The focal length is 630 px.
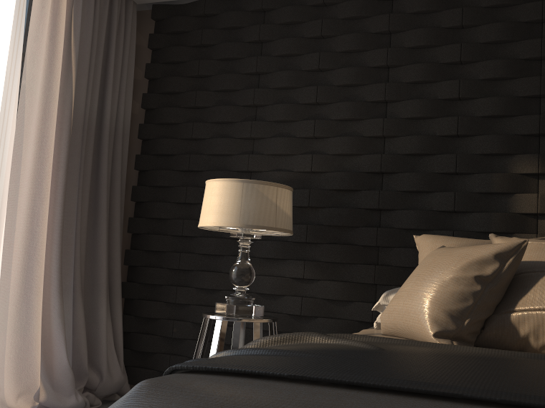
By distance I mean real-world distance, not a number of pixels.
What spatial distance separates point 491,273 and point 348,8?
204 cm

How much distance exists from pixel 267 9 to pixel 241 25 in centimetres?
19

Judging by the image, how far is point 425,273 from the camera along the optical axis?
7.22 ft

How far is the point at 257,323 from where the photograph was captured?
2.91 metres

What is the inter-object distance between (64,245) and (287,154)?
131cm

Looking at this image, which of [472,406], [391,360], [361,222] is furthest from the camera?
[361,222]

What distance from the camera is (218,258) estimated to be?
3.73 meters

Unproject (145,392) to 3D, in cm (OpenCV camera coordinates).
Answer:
(-28, 41, 140)

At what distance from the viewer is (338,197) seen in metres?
3.47

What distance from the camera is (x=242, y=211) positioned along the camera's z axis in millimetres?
2899

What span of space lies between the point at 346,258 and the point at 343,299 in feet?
0.71

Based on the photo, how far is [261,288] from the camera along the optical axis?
3558 millimetres

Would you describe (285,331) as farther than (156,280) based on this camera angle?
No

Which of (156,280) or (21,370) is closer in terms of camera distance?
(21,370)

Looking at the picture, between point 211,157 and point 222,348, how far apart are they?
1192mm

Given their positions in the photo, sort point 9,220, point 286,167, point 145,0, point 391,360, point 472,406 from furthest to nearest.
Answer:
point 145,0 → point 286,167 → point 9,220 → point 391,360 → point 472,406

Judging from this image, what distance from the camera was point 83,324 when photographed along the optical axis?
3532 millimetres

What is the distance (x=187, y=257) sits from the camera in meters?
3.79

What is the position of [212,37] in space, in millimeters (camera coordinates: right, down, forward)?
(-368, -1034, 3923)

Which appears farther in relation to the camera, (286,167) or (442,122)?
(286,167)

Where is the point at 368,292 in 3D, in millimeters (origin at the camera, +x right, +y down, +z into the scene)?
(508, 470, 3333)

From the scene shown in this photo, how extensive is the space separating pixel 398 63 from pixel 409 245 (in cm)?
100

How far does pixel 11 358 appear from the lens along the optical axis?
319cm
